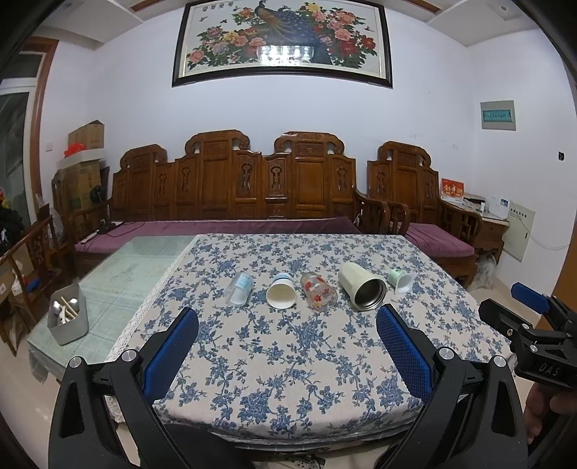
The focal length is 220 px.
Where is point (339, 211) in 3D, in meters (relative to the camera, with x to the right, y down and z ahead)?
(0.386, -0.256, 1.626)

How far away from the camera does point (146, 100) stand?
1.342 metres

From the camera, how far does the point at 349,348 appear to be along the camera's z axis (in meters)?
0.405

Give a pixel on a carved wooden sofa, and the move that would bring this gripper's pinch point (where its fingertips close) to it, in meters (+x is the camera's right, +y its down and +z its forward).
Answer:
[252, 188], offset (-0.260, -0.456, 1.455)

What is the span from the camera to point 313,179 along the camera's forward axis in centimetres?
158.7

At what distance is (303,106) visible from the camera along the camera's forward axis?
1.450 meters

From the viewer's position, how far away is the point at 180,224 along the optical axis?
1.463 metres

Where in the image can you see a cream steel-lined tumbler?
(361, 287)

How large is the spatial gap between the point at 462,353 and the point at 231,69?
2.072 m

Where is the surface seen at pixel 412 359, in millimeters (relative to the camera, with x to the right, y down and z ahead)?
(51, 47, 73)

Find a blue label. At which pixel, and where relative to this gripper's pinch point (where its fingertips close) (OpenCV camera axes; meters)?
(240, 289), offset (-0.115, 0.071, 0.386)

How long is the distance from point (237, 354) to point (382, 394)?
0.924 feet

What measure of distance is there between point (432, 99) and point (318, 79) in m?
1.077

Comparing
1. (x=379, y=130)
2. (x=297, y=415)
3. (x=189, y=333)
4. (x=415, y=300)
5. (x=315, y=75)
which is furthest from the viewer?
(x=379, y=130)

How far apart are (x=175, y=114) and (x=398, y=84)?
1897mm

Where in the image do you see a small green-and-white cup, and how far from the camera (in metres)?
(401, 280), 0.567 metres

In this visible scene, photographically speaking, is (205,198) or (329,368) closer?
(329,368)

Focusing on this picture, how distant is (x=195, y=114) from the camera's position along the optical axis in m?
1.440

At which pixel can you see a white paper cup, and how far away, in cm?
(281,292), 51.9 cm

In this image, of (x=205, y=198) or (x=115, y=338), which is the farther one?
(x=205, y=198)

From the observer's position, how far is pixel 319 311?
0.515m

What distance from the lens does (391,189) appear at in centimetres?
160.3

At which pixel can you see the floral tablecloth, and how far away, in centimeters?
(289, 361), 37.6 centimeters
